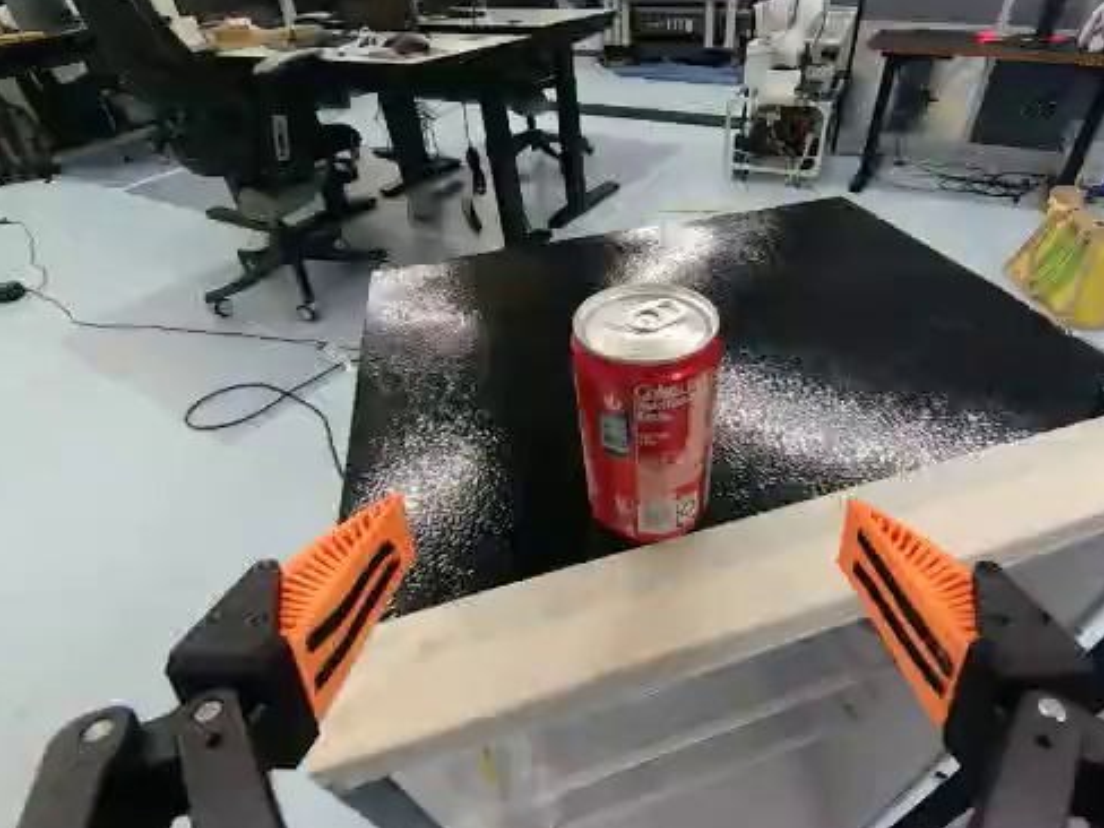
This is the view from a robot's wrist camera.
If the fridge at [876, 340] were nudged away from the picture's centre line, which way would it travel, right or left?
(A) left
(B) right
(B)
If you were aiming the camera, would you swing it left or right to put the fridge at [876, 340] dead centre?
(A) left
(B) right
(B)
